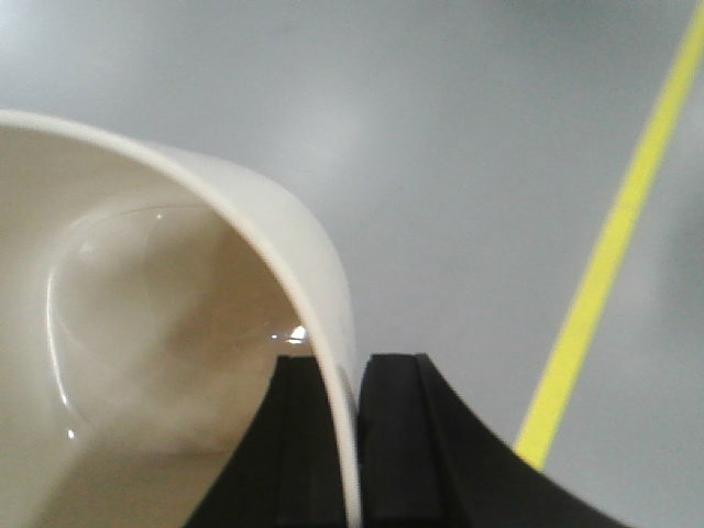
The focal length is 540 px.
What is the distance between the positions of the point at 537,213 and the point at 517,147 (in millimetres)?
209

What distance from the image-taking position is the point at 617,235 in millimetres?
1272

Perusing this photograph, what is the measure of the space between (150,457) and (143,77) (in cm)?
159.6

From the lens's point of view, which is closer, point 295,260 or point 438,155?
point 295,260

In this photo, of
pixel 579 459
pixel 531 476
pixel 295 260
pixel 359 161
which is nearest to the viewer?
pixel 531 476

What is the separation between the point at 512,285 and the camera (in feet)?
3.990

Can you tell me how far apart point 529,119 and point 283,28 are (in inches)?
31.09

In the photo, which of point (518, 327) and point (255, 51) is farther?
point (255, 51)

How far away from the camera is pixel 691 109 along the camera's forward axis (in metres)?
1.476

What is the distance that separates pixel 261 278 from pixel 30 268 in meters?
0.069

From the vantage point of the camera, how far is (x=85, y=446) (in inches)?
6.87

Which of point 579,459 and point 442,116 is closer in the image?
point 579,459

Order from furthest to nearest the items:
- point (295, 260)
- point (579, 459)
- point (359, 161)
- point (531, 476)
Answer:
1. point (359, 161)
2. point (579, 459)
3. point (295, 260)
4. point (531, 476)

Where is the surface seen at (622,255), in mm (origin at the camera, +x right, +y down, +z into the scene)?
(619, 20, 1247)

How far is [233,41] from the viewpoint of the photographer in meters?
1.648

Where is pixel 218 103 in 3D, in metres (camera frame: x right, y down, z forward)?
(-0.366, -0.399, 1.518)

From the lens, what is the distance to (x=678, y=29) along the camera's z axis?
5.398 feet

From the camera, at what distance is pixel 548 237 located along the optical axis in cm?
127.7

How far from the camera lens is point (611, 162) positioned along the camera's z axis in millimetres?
1385

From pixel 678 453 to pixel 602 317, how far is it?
0.288 meters

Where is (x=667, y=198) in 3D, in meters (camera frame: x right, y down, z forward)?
(0.767, -0.118, 1.325)

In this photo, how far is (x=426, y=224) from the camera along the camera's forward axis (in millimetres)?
1302

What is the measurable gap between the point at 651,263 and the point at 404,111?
718mm
